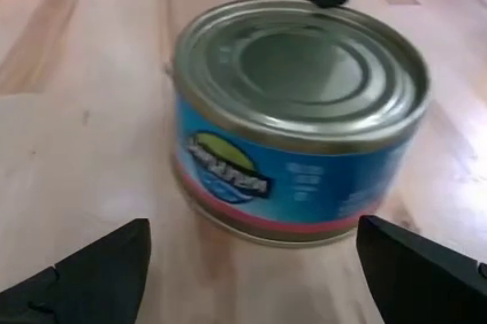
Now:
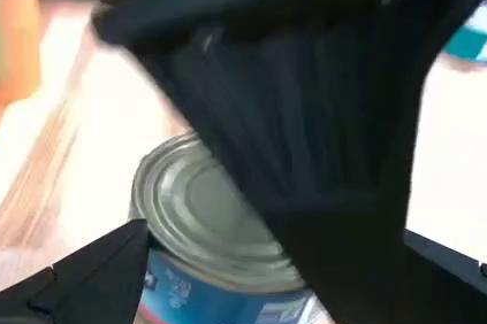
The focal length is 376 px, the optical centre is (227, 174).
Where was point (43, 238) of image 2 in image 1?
[44, 86]
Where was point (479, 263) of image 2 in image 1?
on the gripper
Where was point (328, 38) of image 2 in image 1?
moved
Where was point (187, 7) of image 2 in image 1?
moved
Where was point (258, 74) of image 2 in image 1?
out of view
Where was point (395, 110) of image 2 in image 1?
moved
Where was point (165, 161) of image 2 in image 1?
moved
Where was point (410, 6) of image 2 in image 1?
moved
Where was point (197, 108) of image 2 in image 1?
moved
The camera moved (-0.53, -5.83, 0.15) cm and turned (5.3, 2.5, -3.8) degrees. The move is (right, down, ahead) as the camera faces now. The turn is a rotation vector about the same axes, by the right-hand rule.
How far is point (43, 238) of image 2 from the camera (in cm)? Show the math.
In image 1: (44, 86)
Lens distortion: small
Corrected for the turn = (44, 86) rotated by (-5.3, -2.5, 3.8) degrees = (32, 108)
Shift in y = 108 - 238 = -130 px
Pixels from centre = 108 - 174 = -66 px
Depth = (focal length · move down - pixels from centre · move ahead) / shift = (376 · (-5.83) - (-66) · 0.15) / (-130) = (-2192.08 - (-9.9)) / (-130) = -2182.18 / (-130) = 16.8 cm
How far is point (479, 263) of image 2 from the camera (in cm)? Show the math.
In image 1: it moves with the camera, so can't triangulate
Depth ≈ 7.5 cm
